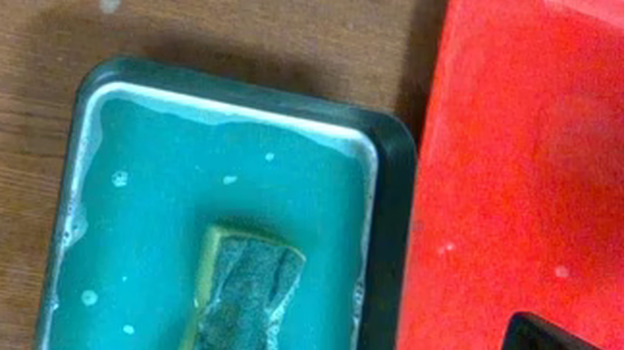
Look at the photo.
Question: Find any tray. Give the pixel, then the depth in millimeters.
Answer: (x=139, y=227), 330 mm

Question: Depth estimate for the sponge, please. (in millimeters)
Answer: 334 mm

